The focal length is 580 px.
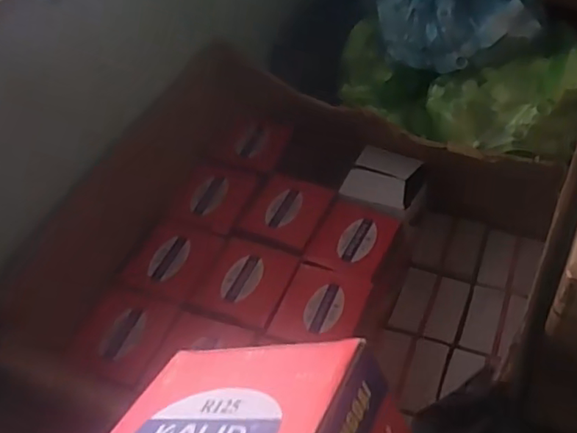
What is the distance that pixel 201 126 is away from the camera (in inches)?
39.50

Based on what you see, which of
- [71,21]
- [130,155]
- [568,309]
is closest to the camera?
[568,309]

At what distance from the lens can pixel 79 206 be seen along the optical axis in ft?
2.85

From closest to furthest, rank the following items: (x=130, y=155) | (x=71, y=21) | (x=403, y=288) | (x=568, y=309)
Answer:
(x=568, y=309) < (x=71, y=21) < (x=130, y=155) < (x=403, y=288)

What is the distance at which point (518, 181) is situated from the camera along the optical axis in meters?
1.02

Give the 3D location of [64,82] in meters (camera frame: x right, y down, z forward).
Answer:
(-0.269, -0.169, 0.800)

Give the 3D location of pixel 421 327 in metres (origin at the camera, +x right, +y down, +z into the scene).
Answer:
(0.231, 0.192, 0.981)

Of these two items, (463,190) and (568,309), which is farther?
(463,190)

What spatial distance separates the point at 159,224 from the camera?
38.40 inches

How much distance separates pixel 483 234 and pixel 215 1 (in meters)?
0.62

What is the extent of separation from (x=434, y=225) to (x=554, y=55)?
15.69 inches

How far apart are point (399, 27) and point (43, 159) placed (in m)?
0.52

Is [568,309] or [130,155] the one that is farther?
[130,155]

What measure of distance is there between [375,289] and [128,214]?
15.11 inches

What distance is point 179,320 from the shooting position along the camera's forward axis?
2.859ft

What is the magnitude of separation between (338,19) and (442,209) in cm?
41.6

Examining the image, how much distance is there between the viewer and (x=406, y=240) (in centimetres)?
96.7

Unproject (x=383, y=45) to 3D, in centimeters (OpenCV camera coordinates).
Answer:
(15.5, -27.5, 91.3)

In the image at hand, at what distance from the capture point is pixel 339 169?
3.471 feet

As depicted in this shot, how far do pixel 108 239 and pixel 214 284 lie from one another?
0.16 meters

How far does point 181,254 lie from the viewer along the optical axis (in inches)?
37.57

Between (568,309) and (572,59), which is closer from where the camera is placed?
(568,309)

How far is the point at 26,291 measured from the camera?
81.0 centimetres
